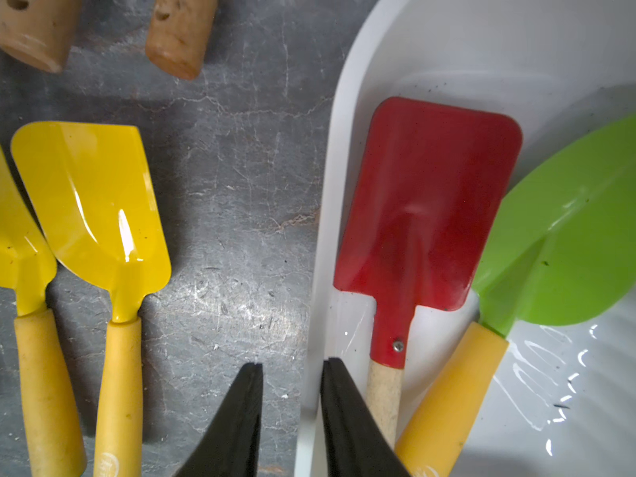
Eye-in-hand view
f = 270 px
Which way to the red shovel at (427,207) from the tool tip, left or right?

Right.

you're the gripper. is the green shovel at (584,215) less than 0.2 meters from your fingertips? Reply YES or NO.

YES.

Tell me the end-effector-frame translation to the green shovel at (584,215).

13.1 centimeters to the right, 4.0 centimeters up, 4.9 centimeters forward.

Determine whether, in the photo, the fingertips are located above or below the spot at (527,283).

Below.

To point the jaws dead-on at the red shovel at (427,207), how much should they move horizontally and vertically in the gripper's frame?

6.3 centimeters to the right, 4.1 centimeters up.

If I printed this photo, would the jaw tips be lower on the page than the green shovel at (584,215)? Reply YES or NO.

YES.

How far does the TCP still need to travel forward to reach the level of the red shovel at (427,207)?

Approximately 5.5 centimeters.

